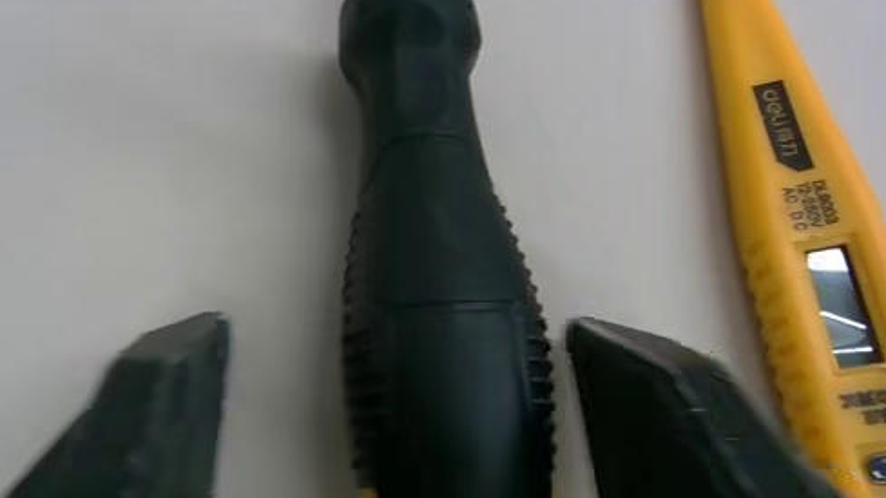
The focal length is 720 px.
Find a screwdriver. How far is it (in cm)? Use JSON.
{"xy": [444, 344], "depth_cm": 8.3}
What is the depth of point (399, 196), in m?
0.096
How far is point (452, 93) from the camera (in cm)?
10.1
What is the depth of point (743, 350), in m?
0.106
